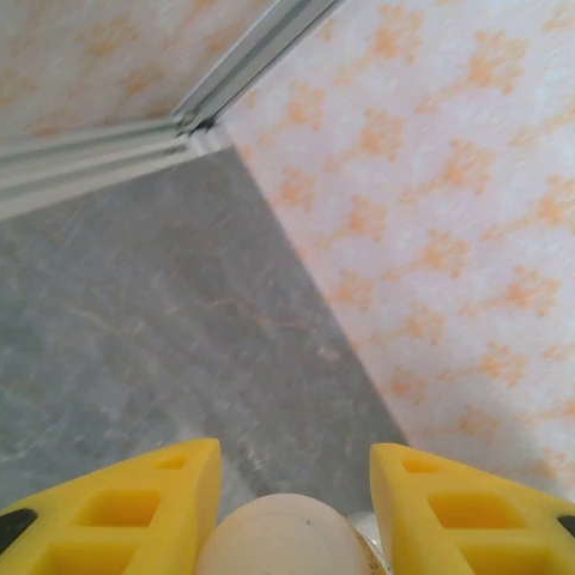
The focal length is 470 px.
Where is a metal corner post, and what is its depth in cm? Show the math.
Position in the image: (247, 66)
Edges: (237, 41), (265, 71)
Span in the image = sqrt((265 - 237)^2 + (71 - 41)^2) = 41 px
Real span ≈ 4.3 cm
Distance from the camera = focal length * real span / span in the image = 470 * 4.3 / 41 = 49.3 cm
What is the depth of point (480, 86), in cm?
42.6
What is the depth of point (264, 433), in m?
0.467
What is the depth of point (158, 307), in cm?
43.0
